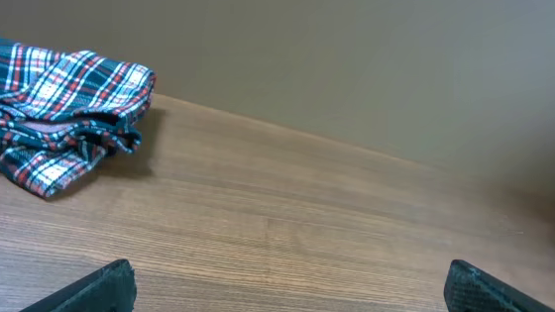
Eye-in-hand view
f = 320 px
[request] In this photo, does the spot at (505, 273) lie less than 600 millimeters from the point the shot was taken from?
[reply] Yep.
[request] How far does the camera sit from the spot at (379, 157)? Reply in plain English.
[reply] 654 millimeters from the camera.
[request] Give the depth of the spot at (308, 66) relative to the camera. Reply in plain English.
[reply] The depth is 582 millimeters.
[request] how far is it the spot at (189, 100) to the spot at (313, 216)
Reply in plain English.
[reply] ~331 millimeters
